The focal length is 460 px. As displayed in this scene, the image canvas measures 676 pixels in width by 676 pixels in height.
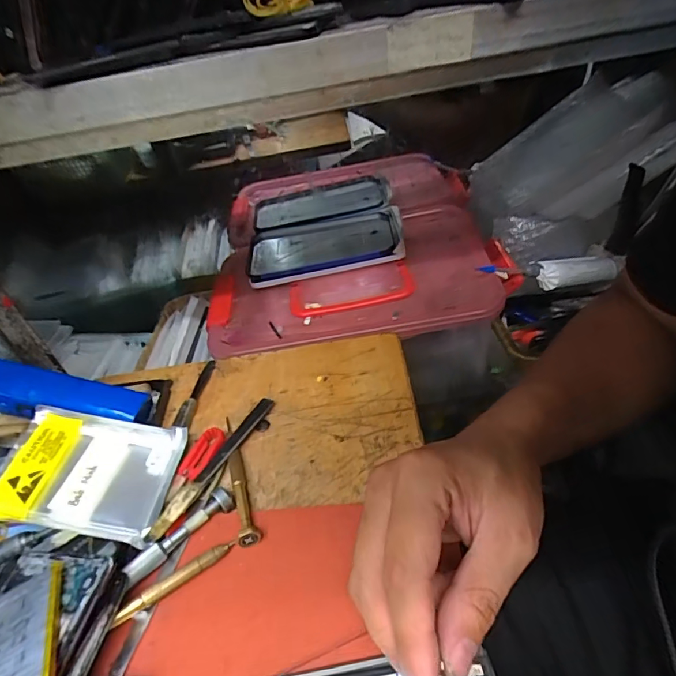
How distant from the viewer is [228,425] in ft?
1.176

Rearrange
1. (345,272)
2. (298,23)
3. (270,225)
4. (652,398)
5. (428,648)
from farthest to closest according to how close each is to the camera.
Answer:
(270,225) > (345,272) > (652,398) > (298,23) > (428,648)

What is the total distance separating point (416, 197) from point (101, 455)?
46.3 cm

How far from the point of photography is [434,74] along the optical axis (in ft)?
0.893

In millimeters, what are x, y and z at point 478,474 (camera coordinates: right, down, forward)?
(67, 65, 219)

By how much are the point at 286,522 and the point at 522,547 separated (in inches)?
5.69

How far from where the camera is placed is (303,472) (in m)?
0.320

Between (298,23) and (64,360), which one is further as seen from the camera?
(64,360)

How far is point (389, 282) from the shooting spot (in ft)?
1.654

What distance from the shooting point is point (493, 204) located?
0.601m

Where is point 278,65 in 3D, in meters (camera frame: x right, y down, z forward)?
(-0.033, -0.154, 0.260)

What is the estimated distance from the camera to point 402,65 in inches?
10.62

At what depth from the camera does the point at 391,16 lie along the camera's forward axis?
0.260 metres

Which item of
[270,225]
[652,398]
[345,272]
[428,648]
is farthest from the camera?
[270,225]

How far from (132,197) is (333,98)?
0.554 metres

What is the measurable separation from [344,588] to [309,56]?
0.976 feet

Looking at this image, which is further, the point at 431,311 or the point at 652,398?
the point at 431,311

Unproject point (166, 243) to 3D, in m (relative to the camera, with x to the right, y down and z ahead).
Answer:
(-0.286, -0.158, 0.770)

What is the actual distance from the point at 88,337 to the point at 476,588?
22.82 inches

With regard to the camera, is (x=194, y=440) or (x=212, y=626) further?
(x=194, y=440)

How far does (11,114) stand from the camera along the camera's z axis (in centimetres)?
27.1

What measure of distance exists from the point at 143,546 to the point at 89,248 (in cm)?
62.6

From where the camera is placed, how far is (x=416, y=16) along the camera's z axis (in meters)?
0.256
